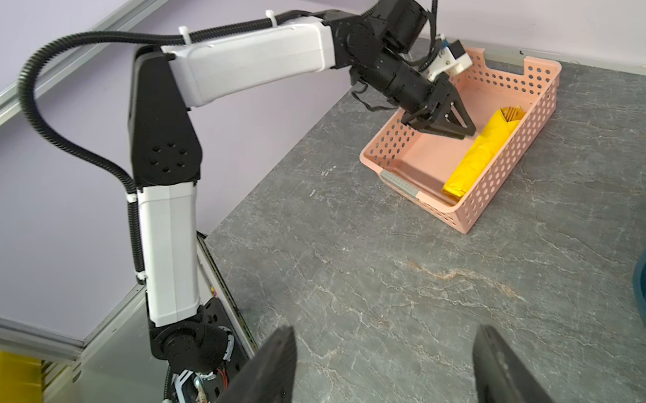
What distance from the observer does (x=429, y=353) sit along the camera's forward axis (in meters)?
0.425

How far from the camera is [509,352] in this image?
78 millimetres

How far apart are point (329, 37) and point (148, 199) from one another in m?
0.259

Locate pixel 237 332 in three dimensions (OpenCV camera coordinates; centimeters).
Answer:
(-13.4, 20.0, 61.6)

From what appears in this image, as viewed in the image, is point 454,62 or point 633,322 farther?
point 454,62

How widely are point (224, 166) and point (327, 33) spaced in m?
0.482

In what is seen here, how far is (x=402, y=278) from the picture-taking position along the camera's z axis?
495mm

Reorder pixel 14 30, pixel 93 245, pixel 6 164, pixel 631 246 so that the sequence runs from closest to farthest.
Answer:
pixel 631 246 < pixel 14 30 < pixel 6 164 < pixel 93 245

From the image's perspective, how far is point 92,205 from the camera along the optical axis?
28.09 inches

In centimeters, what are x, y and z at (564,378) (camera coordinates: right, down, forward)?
(26.0, 17.8, 33.4)

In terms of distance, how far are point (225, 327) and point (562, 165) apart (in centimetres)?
57.2

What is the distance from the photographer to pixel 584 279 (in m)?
0.360

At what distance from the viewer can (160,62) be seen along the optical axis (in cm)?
32.7

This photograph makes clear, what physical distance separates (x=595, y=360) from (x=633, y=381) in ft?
0.109

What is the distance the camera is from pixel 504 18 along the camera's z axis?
1.922 feet

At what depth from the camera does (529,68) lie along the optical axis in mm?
472

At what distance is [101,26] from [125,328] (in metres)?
0.544

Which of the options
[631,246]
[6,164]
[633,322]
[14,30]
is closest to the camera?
[633,322]

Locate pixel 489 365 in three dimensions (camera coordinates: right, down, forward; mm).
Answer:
(42, 38, 81)

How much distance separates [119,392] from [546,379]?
0.691m

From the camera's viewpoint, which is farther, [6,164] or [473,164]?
[6,164]

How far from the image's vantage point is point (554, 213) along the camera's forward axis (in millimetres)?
413

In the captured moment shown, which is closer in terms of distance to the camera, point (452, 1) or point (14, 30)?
point (14, 30)
